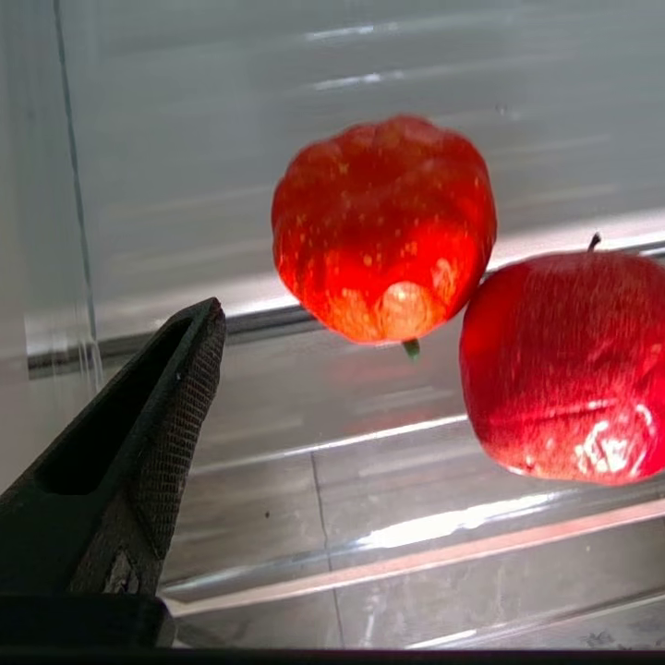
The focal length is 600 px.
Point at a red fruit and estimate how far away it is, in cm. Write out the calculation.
Pixel: (384, 218)
Edge pixels: (273, 252), (493, 211)
Size in the image = √((493 − 273)² + (252 − 211)²) = 224 px
Physical size ≈ 7.3 cm
Distance = focal length × physical size ÷ size in the image = 600 × 7.3 ÷ 224 = 19.6 cm
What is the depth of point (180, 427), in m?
0.094
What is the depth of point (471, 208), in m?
0.188
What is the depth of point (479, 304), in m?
0.196
